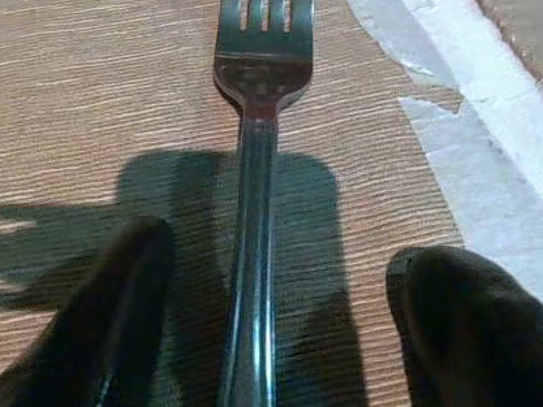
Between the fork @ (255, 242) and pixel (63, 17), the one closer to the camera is the fork @ (255, 242).
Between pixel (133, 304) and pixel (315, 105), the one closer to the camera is pixel (133, 304).
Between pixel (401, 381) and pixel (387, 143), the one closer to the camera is pixel (401, 381).
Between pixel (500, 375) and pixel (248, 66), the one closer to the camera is pixel (500, 375).
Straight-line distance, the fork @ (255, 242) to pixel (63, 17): 3.8 in.
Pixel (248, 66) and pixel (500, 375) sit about 4.0 in from each other.
